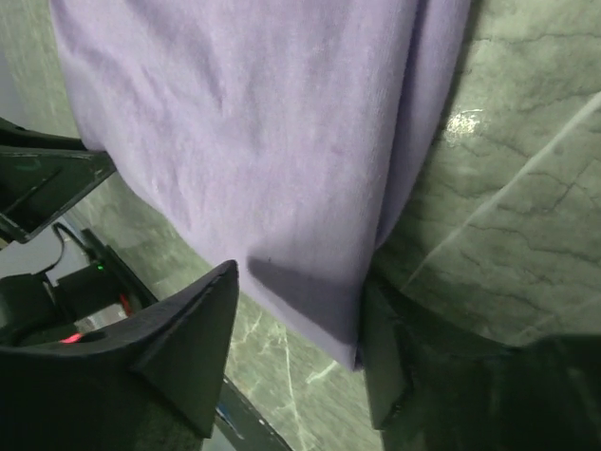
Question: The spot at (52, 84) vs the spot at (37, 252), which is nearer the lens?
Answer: Closer: the spot at (52, 84)

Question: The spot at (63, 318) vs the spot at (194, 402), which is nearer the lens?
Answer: Closer: the spot at (194, 402)

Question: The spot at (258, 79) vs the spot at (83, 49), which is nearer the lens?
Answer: Closer: the spot at (258, 79)

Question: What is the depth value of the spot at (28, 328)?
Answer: It's roughly 420 mm from the lens.

